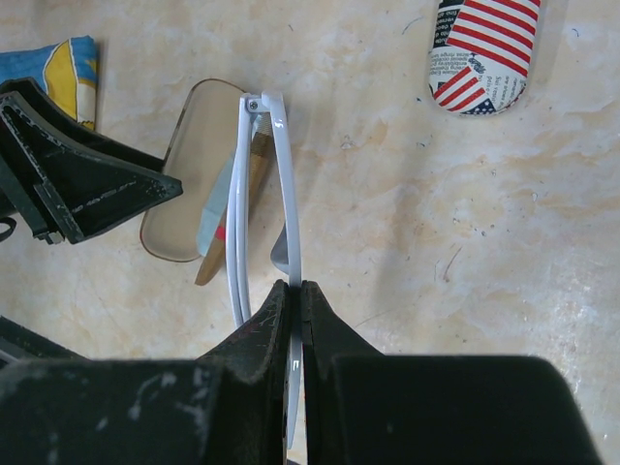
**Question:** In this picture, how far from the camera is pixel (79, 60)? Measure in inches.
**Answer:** about 15.8 inches

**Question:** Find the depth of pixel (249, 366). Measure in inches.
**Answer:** about 2.7 inches

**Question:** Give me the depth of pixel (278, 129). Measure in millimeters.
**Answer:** about 110 millimeters

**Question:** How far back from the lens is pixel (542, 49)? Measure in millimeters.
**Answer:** about 250 millimeters

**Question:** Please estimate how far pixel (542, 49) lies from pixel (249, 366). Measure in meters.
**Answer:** about 0.286 meters

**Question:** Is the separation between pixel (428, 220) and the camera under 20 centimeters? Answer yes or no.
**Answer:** no

